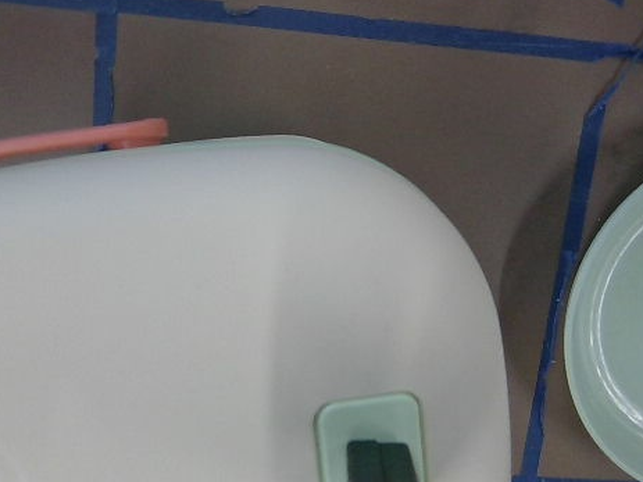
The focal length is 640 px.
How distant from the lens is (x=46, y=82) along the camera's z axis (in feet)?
1.02

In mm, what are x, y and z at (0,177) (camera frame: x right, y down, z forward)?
(-80, -16, 161)

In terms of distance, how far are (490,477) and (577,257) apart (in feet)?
0.64

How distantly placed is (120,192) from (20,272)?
0.03 metres

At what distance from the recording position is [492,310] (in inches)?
6.86

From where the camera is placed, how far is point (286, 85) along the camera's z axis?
31.4cm

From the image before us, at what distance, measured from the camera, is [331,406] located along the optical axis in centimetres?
15.8

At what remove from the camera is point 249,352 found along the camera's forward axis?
0.16 metres

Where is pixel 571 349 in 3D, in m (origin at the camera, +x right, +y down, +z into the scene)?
(0.126, 0.055, 0.322)

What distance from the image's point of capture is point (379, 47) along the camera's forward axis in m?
0.31

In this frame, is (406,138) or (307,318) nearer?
(307,318)

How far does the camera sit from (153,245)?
0.499ft

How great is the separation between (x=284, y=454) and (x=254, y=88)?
0.659 feet

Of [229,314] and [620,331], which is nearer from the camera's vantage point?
[229,314]

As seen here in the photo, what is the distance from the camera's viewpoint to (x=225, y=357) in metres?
0.16

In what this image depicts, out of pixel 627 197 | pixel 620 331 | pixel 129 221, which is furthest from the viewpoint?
pixel 620 331

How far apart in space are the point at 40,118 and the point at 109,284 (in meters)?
0.20

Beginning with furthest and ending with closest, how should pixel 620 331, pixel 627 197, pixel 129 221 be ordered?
pixel 620 331
pixel 627 197
pixel 129 221

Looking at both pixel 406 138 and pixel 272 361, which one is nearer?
pixel 272 361

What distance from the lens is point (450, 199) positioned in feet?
1.08

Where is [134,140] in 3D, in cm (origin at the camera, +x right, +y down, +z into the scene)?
(-5.1, -2.7, 17.6)

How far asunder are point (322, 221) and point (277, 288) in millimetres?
19

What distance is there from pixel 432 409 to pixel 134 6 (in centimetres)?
23.9
